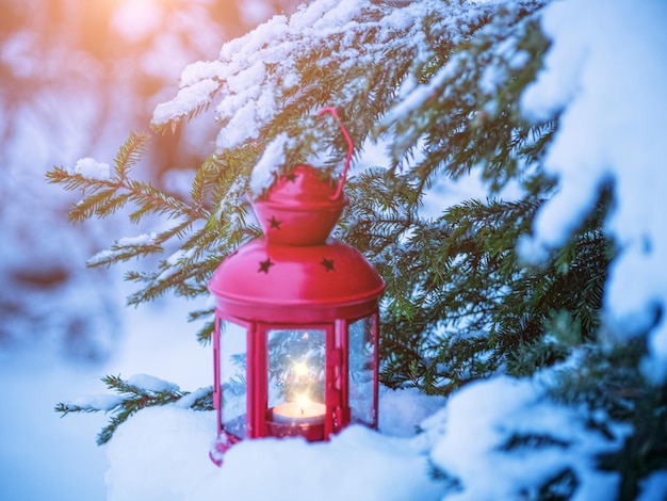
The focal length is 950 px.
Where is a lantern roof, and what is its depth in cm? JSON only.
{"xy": [296, 283], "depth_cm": 61.3}
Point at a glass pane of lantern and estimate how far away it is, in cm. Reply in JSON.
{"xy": [233, 378], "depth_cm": 77.0}
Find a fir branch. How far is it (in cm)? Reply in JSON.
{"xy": [133, 403], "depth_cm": 80.7}
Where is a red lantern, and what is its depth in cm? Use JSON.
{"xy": [295, 320], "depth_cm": 61.4}
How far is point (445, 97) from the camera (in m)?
0.545
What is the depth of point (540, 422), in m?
0.486
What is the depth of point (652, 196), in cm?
46.8
